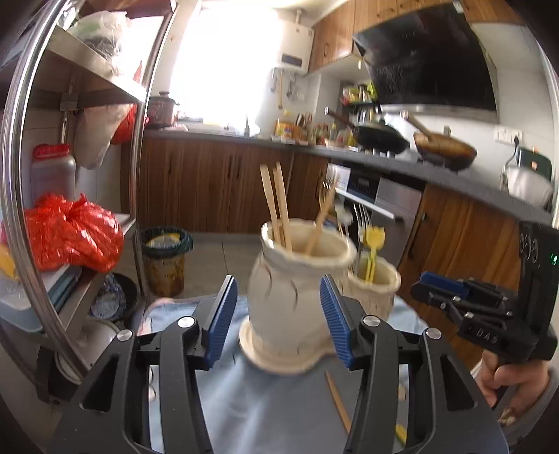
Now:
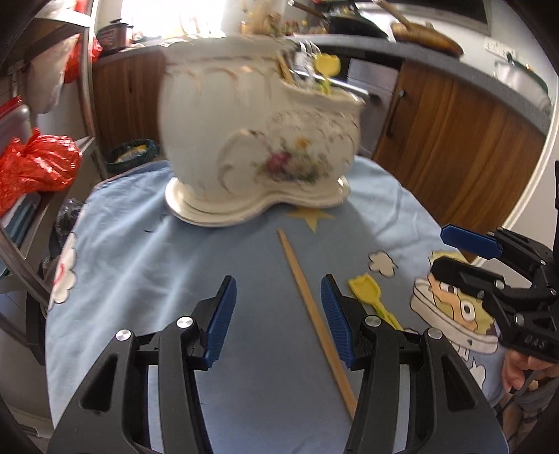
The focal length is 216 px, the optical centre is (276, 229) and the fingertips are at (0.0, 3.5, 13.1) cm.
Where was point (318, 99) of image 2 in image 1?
[370, 292]
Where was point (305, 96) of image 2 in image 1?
[362, 289]
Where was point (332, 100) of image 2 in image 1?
[379, 292]
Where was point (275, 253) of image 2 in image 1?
[323, 390]
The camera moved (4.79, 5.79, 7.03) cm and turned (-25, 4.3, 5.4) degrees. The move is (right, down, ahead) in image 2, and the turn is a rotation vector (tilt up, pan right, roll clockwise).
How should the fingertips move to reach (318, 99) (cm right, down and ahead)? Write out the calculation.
In image 1: (370, 292)
Lens distortion: too large to triangulate
Depth by eye ≈ 13.1 cm
Right of the camera ≈ 3.0 cm
Down from the camera ≈ -9.2 cm
From the fingertips = (right, down, depth) − fingertips = (3.0, -9.2, 13.1) − (0.0, 3.5, 13.1) = (3.0, -12.7, 0.0) cm
Between the fingers? no
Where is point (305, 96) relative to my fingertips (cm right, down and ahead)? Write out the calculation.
In image 1: (362, 289)
Lens distortion: too large to triangulate
Depth by eye ≈ 13.2 cm
Right of the camera ≈ 2.1 cm
Down from the camera ≈ -9.5 cm
From the fingertips = (right, down, depth) − fingertips = (2.1, -9.5, 13.2) − (0.0, 3.5, 13.1) = (2.1, -13.0, 0.1) cm
Between the fingers? no
